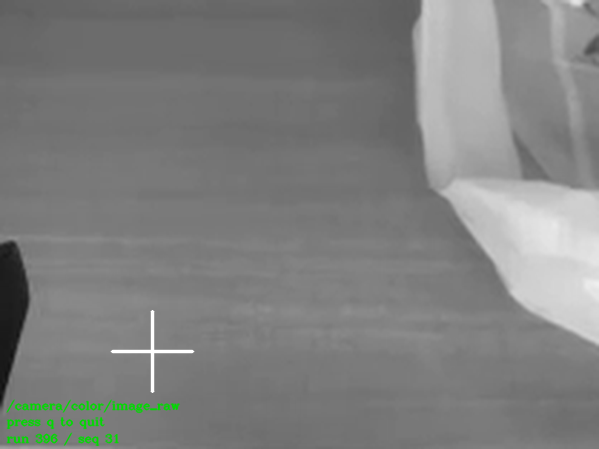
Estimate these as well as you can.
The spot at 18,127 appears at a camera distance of 59.2 centimetres.
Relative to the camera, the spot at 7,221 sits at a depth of 54.7 centimetres.
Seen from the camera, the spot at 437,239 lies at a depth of 54.3 centimetres.
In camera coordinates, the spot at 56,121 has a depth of 59.6 centimetres.
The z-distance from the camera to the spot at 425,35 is 53.8 centimetres.
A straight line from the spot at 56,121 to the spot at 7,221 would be 8.1 centimetres long.
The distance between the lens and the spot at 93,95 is 60.9 centimetres.
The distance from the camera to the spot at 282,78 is 62.2 centimetres.
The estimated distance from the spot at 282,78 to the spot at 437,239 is 15.6 centimetres.
